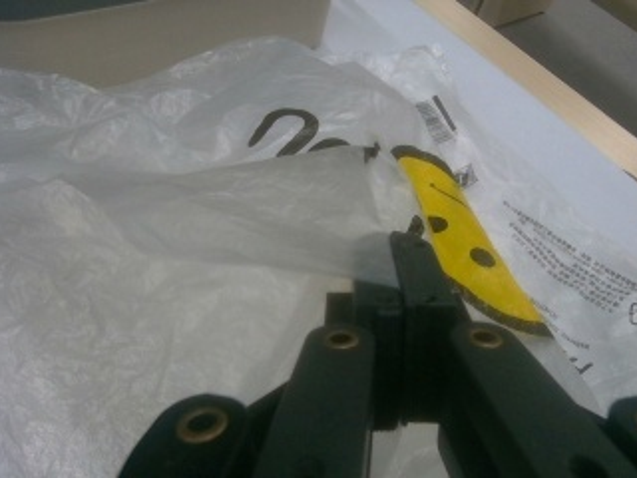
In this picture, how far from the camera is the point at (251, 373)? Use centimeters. It's 22.5 cm away.
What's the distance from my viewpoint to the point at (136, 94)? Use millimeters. 291 mm from the camera.
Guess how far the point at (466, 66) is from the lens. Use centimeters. Approximately 41.0 cm.
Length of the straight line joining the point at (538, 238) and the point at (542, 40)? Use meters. Straight line: 1.947 m.
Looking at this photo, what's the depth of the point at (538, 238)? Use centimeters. I'd say 29.1 cm.
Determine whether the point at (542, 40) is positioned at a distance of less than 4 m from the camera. yep
